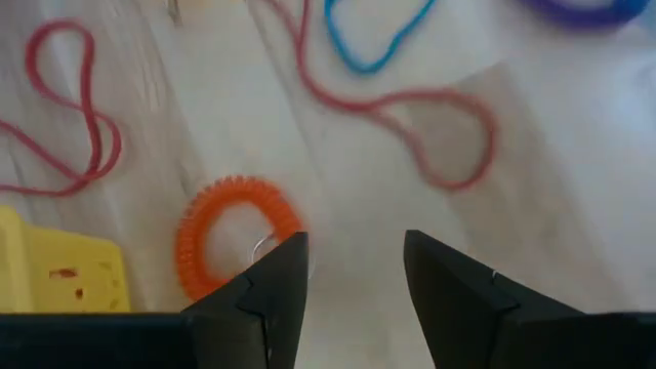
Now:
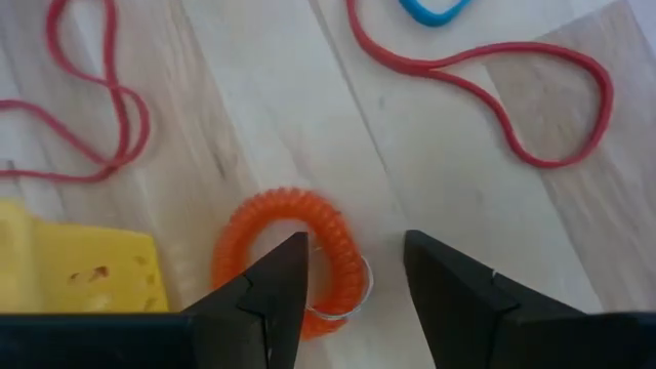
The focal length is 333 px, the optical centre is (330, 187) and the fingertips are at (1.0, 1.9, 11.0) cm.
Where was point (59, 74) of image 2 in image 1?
[36, 97]
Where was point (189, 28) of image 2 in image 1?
[159, 63]
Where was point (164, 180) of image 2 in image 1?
[132, 195]
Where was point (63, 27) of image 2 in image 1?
[42, 58]
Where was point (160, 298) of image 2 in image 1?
[123, 301]
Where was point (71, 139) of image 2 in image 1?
[44, 156]
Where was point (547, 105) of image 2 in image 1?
[452, 140]
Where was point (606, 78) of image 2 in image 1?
[494, 121]
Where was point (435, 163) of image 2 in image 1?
[364, 184]
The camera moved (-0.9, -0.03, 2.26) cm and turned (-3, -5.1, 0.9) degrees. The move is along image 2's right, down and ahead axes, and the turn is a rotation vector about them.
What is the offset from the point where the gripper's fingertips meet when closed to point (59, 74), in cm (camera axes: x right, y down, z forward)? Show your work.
In image 1: (36, 97)
Lens distortion: small
Corrected for the turn = (36, 97) rotated by (3, 5.1, -0.9) degrees = (80, 89)
Disparity in x = 80 − 59 = 21 px
Pixels from centre = 80 − 330 = -250 px
Depth = (focal length × move right − pixels from centre × move ahead) / disparity = (333 × (-0.9) − (-250) × 2.26) / 21 = (-299.7 − (-565)) / 21 = 265.3 / 21 = 12.6 cm
Right of the camera ≈ -10.4 cm
Down from the camera ≈ -4.4 cm
Offset = (right, down, depth) − fingertips = (-10.4, -4.4, 12.6) − (1.0, 1.9, 11.0) = (-11.4, -6.3, 1.6) cm
Would closing now pinch that exact spot? no
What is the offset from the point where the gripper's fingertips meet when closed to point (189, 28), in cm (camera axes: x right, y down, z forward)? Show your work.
In image 1: (159, 63)
Lens distortion: small
Corrected for the turn = (159, 63) rotated by (3, 5.1, -0.9) degrees = (190, 51)
Disparity in y = 51 − 28 = 23 px
Pixels from centre = 51 − 187 = -136 px
Depth = (focal length × move down − pixels from centre × move ahead) / disparity = (333 × (-0.03) − (-136) × 2.26) / 23 = (-9.99 − (-307.36)) / 23 = 297.37 / 23 = 12.9 cm
Right of the camera = (x − centre x) × depth / focal length = (189 − 330) × 12.9 / 333 = -5.5 cm
Down from the camera = (y − centre y) × depth / focal length = (28 − 187) × 12.9 / 333 = -6.2 cm
Offset = (right, down, depth) − fingertips = (-5.5, -6.2, 12.9) − (1.0, 1.9, 11.0) = (-6.5, -8.1, 1.9) cm
Would closing now pinch that exact spot? no
